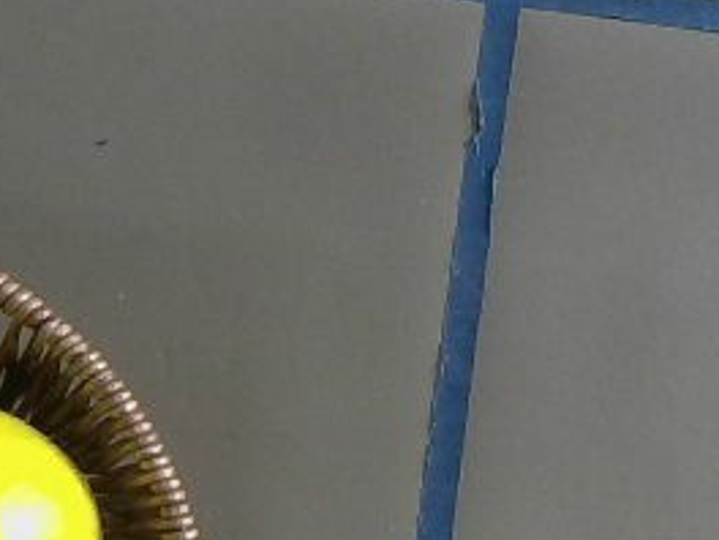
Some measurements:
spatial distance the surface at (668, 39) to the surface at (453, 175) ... 7.4 centimetres
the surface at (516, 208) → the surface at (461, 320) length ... 3.6 centimetres
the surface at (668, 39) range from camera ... 35.9 centimetres
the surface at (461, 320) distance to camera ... 36.3 centimetres
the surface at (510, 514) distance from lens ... 36.2 centimetres
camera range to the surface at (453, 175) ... 36.3 centimetres
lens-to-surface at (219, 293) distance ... 36.6 centimetres
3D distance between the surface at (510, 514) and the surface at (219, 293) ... 10.5 centimetres
